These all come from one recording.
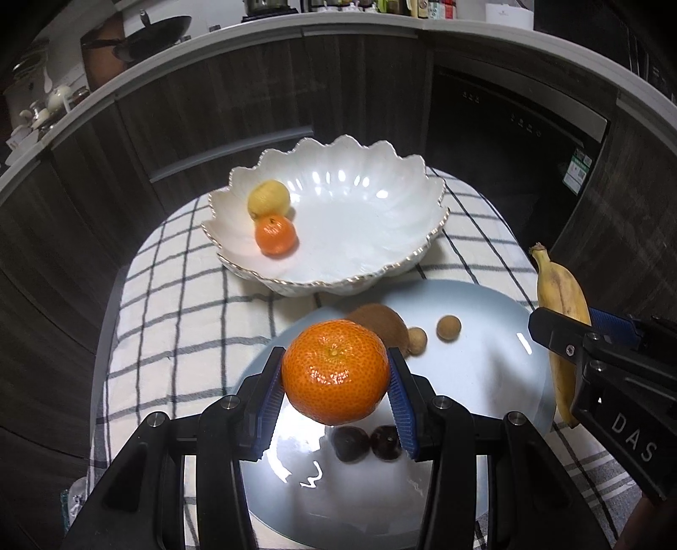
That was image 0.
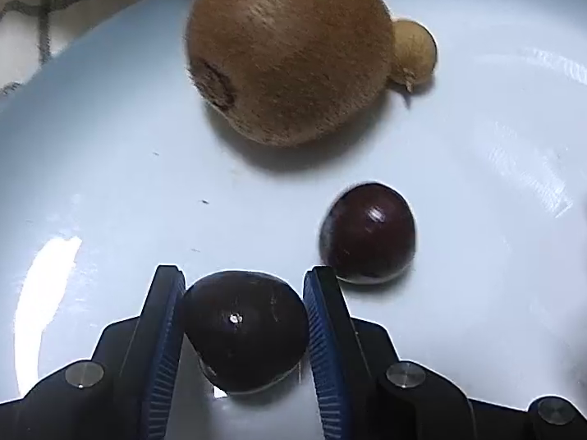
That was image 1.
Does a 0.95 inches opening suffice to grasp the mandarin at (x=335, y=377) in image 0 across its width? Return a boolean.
false

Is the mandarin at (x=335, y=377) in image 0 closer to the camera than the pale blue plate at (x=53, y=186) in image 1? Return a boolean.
true

